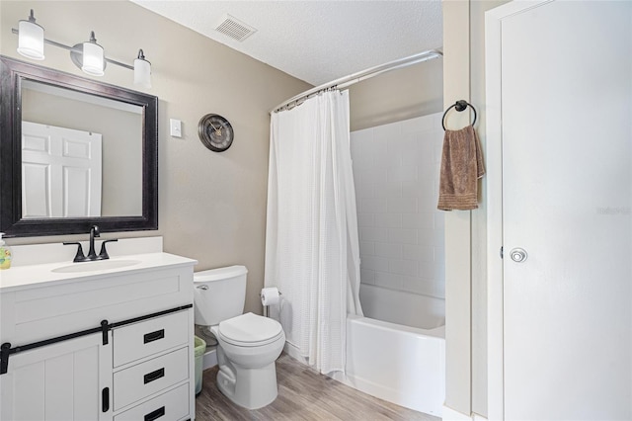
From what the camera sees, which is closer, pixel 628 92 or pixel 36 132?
pixel 628 92

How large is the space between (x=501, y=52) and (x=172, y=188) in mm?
2038

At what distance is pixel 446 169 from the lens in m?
1.47

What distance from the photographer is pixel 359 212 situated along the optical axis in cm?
297

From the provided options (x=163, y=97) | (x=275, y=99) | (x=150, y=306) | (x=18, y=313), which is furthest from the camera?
(x=275, y=99)

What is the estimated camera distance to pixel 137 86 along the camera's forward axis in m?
1.83

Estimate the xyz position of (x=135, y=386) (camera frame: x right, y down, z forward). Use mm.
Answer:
(-848, 830, 1397)

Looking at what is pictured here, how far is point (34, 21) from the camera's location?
143cm

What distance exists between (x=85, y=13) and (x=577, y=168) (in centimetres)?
261

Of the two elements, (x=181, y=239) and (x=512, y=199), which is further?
(x=181, y=239)

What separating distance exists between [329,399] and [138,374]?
1.09 meters

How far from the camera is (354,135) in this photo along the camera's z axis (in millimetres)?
3035

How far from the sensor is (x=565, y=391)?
4.10ft

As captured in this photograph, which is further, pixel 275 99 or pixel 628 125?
pixel 275 99

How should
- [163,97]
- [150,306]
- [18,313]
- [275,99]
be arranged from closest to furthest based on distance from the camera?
[18,313]
[150,306]
[163,97]
[275,99]

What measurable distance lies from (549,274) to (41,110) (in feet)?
8.52

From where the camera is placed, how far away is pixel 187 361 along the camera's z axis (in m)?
1.59

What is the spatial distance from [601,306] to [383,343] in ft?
3.50

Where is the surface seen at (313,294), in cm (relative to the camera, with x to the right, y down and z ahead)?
(-2, 59, 208)

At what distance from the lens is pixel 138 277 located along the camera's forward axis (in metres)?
1.41

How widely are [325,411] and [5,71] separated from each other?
243cm

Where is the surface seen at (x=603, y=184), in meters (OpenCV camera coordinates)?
(1.13, -0.10, 1.17)

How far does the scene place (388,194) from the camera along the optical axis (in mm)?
2740
